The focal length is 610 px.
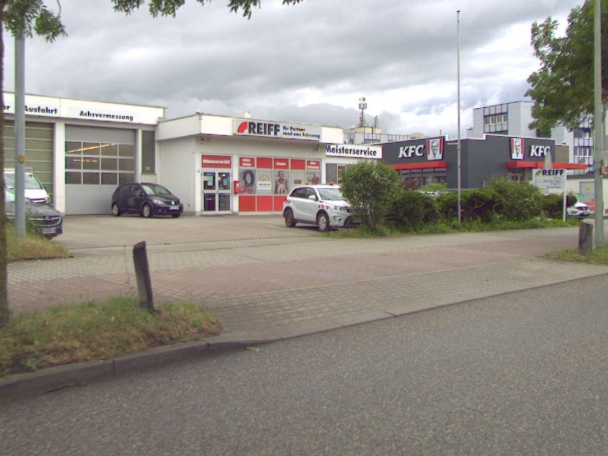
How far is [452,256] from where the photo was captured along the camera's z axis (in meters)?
14.1

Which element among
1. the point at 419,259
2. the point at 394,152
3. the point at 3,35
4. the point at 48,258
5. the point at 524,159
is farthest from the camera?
the point at 394,152

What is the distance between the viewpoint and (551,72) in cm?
2017

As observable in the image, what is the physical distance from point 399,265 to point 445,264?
998mm

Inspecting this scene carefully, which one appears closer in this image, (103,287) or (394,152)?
(103,287)

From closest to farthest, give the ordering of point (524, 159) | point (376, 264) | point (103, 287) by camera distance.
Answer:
point (103, 287), point (376, 264), point (524, 159)

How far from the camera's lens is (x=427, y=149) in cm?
5828

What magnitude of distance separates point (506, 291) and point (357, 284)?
2279mm

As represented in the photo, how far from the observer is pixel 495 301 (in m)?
9.07

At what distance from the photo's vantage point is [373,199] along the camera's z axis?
19646 millimetres

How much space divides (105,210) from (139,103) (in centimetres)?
543

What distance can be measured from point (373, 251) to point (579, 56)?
948cm

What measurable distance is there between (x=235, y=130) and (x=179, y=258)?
58.8 ft

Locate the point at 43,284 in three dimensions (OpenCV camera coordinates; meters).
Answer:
(-3.71, 0.79, 8.27)

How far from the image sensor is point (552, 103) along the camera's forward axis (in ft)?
67.4

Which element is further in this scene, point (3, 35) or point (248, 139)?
point (248, 139)

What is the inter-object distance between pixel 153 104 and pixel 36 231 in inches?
733

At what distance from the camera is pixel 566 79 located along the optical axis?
19872 mm

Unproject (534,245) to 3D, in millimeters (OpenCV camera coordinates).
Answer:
(6043, 414, 17680)

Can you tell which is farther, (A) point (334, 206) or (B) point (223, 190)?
(B) point (223, 190)

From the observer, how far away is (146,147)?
30.2m

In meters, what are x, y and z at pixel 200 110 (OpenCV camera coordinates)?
(-4.66, -5.11, 26.91)

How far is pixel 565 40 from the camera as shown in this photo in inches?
744
